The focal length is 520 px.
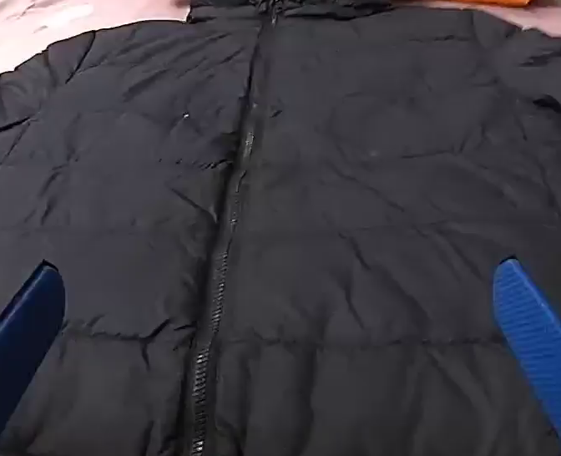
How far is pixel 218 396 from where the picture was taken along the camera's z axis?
208 millimetres

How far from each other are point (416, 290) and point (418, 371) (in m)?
0.041

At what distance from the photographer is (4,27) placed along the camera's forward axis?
0.660 metres

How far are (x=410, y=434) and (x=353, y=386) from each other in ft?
0.104

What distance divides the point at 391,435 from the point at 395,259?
0.290 feet

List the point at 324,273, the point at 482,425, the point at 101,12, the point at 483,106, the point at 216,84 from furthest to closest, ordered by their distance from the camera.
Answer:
the point at 101,12 > the point at 216,84 > the point at 483,106 > the point at 324,273 > the point at 482,425

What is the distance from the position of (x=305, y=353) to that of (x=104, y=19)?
505mm

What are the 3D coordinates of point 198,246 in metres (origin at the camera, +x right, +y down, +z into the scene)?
(-0.042, 0.010, 0.265)

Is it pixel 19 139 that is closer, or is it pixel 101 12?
pixel 19 139

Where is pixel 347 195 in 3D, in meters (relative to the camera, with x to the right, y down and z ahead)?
(0.037, -0.018, 0.283)

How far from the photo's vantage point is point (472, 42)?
0.372 meters

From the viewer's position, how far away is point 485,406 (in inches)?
7.49

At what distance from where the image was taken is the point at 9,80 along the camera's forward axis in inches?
16.28

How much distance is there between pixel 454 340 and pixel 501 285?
0.108m

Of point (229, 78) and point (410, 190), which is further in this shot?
point (229, 78)

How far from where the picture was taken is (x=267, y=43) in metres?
0.413

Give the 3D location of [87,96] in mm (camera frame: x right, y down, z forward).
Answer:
(-157, -101, 382)

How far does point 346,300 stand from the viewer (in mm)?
232

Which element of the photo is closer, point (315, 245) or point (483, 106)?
point (315, 245)

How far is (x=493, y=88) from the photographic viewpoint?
1.074ft

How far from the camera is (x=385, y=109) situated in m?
0.333

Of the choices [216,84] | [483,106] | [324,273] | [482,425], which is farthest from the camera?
[216,84]

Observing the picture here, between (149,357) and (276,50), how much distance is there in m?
0.281
